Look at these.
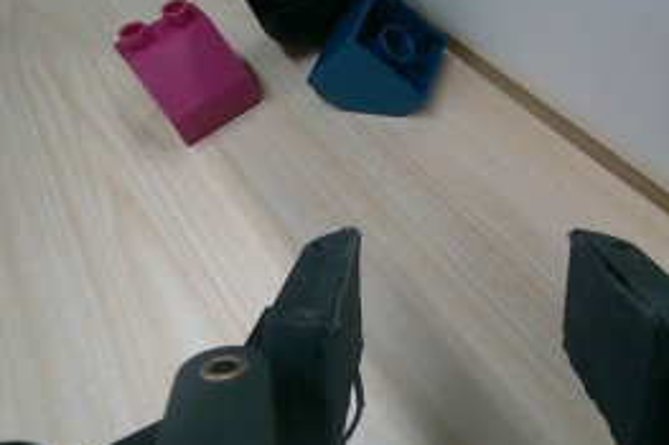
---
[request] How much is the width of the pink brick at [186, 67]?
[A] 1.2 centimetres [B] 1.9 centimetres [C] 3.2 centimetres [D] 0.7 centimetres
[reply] C
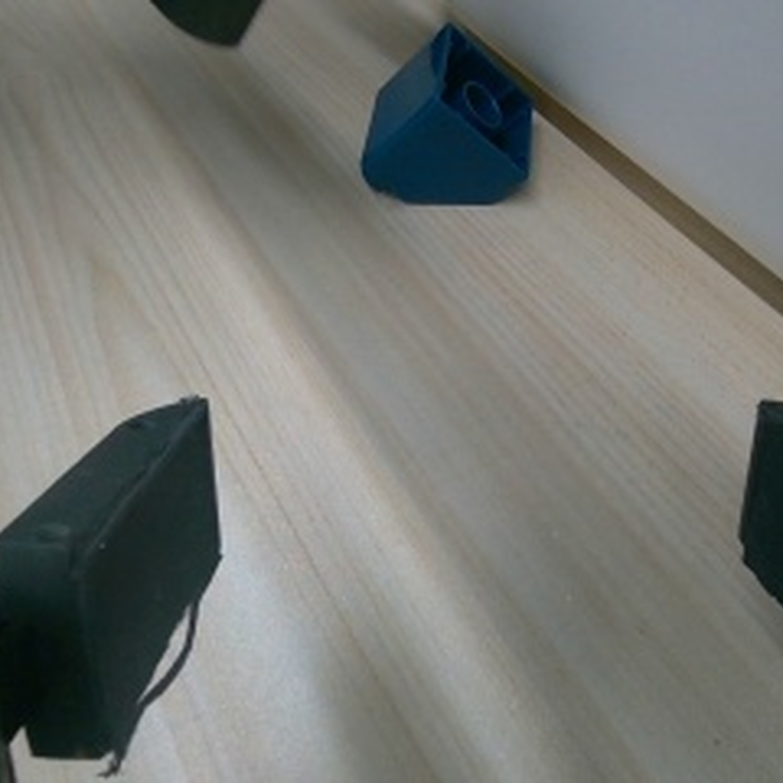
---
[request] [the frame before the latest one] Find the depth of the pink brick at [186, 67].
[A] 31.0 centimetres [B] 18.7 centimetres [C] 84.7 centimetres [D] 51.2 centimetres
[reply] B
